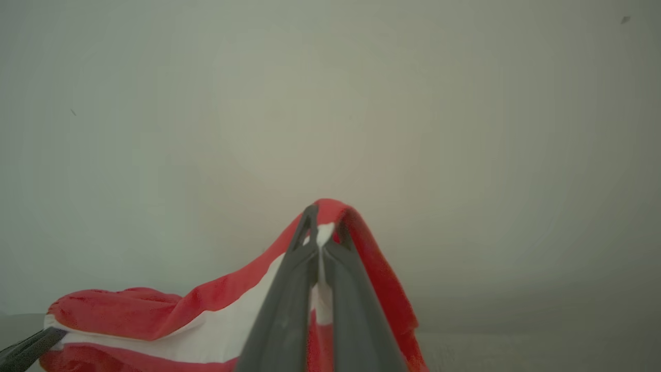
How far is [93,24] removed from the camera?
198mm

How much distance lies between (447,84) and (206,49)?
0.613ft

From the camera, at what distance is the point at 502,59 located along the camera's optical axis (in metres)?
0.17

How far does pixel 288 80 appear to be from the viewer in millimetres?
202

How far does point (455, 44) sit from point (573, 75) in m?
0.09

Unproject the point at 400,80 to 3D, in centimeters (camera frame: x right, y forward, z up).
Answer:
(5.3, 18.8, 7.7)

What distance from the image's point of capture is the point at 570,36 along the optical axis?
0.517 ft

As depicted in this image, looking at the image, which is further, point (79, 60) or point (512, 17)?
point (79, 60)

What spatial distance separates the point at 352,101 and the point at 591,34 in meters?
0.16

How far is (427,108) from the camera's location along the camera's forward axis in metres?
0.20

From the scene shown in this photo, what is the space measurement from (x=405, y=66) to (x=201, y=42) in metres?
0.16

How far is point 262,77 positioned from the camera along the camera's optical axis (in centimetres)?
20.3

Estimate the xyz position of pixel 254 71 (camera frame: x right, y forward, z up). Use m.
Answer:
(-0.059, 0.201, 0.091)

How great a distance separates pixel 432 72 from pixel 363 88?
5.0cm

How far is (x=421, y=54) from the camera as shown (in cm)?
17.7

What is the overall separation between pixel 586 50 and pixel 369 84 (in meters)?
0.14

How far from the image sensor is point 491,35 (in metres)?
0.17

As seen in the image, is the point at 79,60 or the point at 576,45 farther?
the point at 79,60

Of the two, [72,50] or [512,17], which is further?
[72,50]

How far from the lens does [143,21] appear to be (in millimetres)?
192

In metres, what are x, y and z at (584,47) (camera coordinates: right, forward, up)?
(0.170, 0.159, 0.092)
